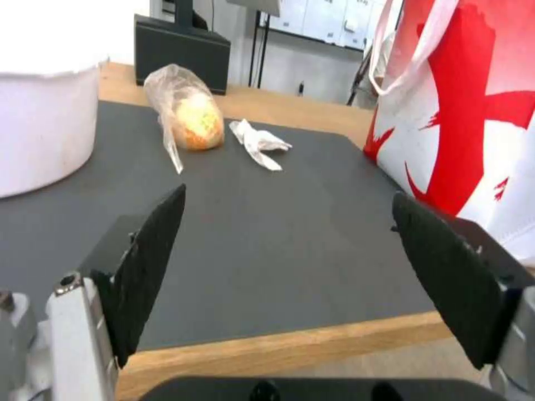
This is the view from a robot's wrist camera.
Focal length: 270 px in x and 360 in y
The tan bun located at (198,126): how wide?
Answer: roughly 2.7 inches
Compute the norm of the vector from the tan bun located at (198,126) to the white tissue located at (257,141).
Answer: The distance is about 3.5 inches.
